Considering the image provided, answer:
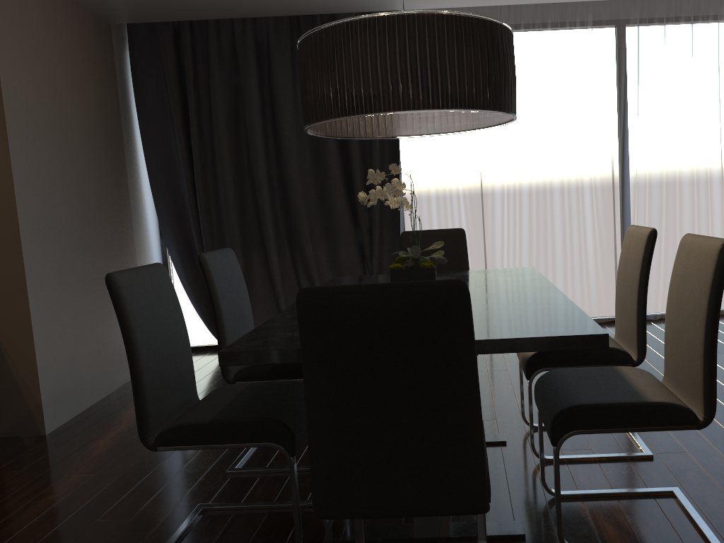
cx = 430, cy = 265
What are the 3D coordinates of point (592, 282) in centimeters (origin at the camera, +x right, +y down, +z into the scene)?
(136, 14, 522)

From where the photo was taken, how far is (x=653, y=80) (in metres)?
5.10

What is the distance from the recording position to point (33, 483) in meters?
2.73

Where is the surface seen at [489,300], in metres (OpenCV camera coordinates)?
(0.21, 0.13, 2.25)

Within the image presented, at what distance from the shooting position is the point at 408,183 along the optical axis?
16.6 feet

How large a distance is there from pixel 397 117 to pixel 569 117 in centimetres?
328

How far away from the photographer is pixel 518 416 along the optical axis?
10.5ft

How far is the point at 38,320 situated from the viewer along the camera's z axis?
3.33 m

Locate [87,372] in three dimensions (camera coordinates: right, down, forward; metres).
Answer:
(-2.09, 0.65, 3.79)

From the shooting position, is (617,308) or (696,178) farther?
(696,178)

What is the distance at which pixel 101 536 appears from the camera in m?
2.24

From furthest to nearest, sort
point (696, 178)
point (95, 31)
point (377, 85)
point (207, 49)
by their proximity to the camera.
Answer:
point (696, 178) → point (207, 49) → point (95, 31) → point (377, 85)

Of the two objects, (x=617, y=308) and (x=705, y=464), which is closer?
(x=705, y=464)

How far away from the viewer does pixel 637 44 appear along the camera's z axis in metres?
5.00

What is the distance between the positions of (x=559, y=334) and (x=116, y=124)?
3.94 metres

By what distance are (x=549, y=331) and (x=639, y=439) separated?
1395 mm

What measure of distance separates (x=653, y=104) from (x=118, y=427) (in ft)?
14.8

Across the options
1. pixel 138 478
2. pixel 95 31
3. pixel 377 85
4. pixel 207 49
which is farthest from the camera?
pixel 207 49

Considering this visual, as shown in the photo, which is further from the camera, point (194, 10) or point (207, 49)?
point (207, 49)

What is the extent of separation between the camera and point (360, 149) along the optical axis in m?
4.84

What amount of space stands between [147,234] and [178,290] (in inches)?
22.6

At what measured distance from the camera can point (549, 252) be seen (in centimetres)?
518

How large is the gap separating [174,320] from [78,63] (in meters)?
2.60
